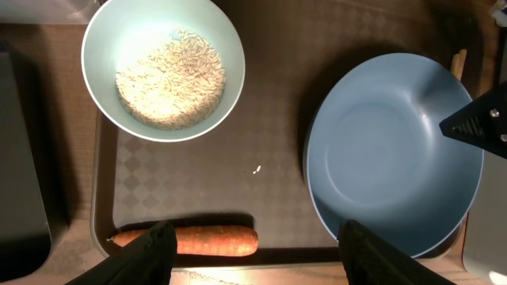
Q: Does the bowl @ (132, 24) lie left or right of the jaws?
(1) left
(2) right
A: (1) left
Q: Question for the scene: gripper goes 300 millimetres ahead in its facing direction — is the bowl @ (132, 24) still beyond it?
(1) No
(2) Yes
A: (1) No
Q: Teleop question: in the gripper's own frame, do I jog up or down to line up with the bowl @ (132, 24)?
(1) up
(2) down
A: (1) up
